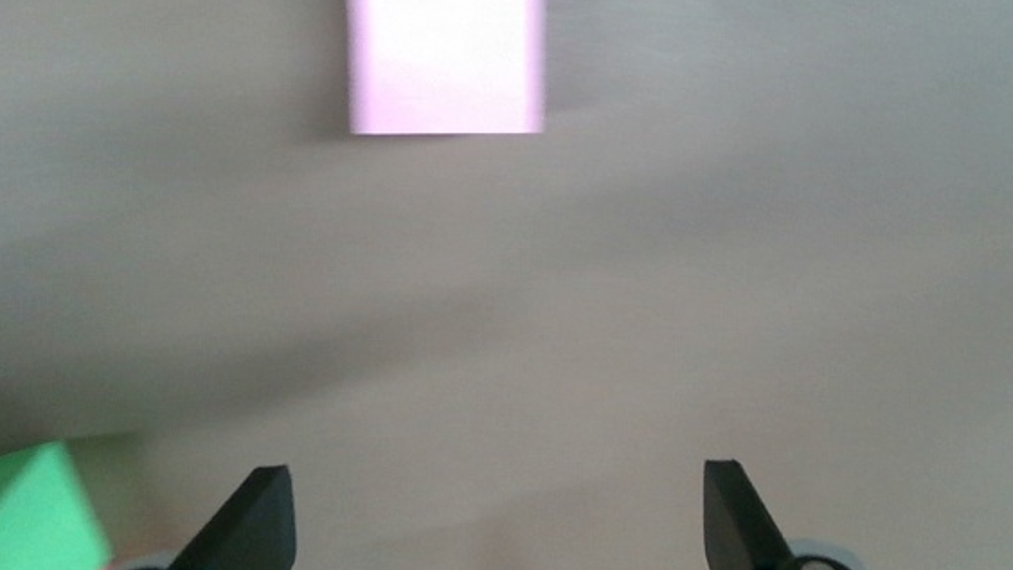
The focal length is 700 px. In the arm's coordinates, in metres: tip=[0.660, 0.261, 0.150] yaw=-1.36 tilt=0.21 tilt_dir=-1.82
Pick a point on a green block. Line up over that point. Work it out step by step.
Green block: at (35, 542)
Where the gripper would land: (454, 288)
Error right in the image ~ -0.160 m
Error up in the image ~ -0.073 m
Image right, in the arm's axes = (cos(yaw), sin(yaw)) = (cos(-1.36), sin(-1.36)) = (0.209, -0.978)
Image up, in the arm's axes = (-sin(yaw), cos(yaw)) = (0.978, 0.209)
Move = error right * image right + error up * image up = -0.160 * (0.209, -0.978) + (-0.073) * (0.978, 0.209) = (-0.105, 0.141) m
Goal = tip + move = (0.660, 0.261) + (-0.105, 0.141) = (0.555, 0.402) m
Distance to move = sqrt((-0.105)**2 + 0.141**2) = 0.176 m
Lined up before the move (within 0.02 m)? 0.176 >= 0.02, so no
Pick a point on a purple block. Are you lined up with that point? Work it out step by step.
Purple block: at (447, 17)
Where the gripper would land: (454, 288)
Error right in the image ~ -0.003 m
Error up in the image ~ 0.111 m
Image right, in the arm's axes = (cos(yaw), sin(yaw)) = (cos(-1.36), sin(-1.36)) = (0.209, -0.978)
Image up, in the arm's axes = (-sin(yaw), cos(yaw)) = (0.978, 0.209)
Move = error right * image right + error up * image up = -0.003 * (0.209, -0.978) + 0.111 * (0.978, 0.209) = (0.108, 0.026) m
Goal = tip + move = (0.660, 0.261) + (0.108, 0.026) = (0.768, 0.287) m
Distance to move = sqrt(0.108**2 + 0.026**2) = 0.111 m
Lined up (within 0.02 m)? 0.111 >= 0.02, so no
